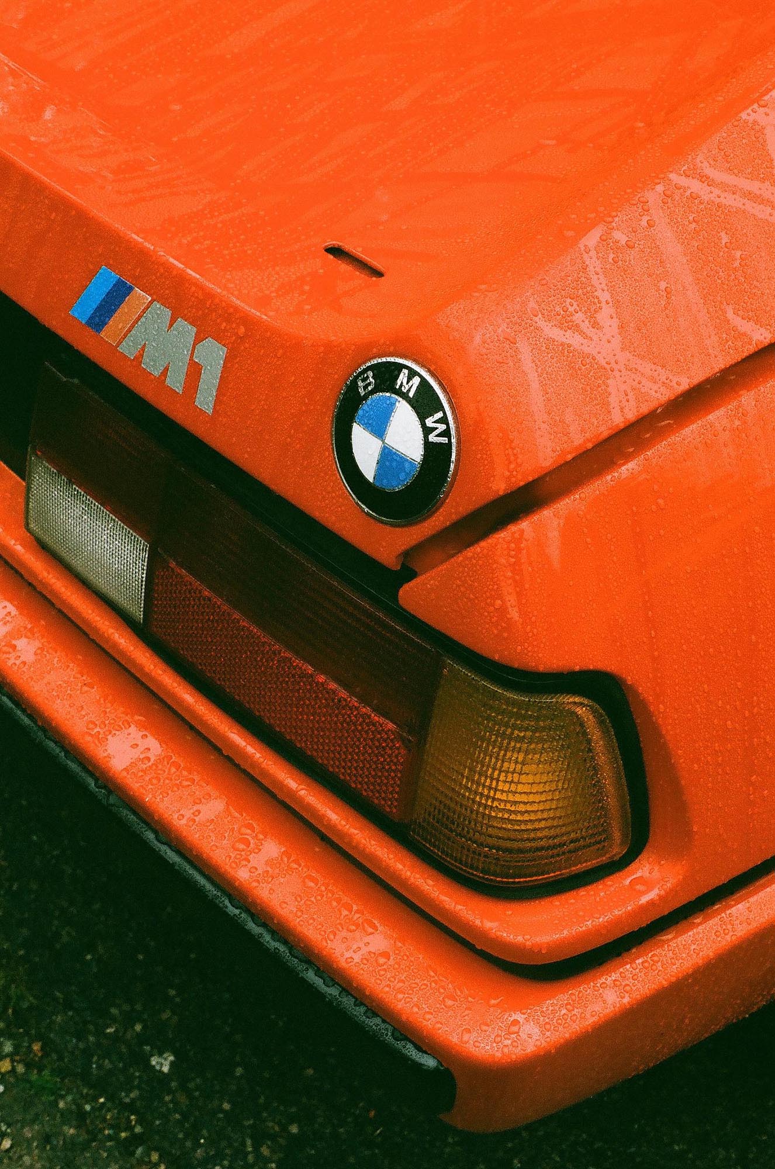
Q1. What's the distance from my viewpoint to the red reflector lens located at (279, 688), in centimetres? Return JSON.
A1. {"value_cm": 95.0}

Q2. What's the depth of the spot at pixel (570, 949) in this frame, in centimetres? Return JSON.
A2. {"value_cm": 90.8}

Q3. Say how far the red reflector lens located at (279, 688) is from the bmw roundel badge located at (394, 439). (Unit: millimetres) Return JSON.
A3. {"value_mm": 171}

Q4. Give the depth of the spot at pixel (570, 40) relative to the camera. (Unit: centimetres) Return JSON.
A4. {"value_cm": 97.9}

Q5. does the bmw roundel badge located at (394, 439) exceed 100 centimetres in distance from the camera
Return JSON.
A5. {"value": false}

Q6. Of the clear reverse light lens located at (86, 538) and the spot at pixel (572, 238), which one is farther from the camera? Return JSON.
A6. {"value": "clear reverse light lens located at (86, 538)"}

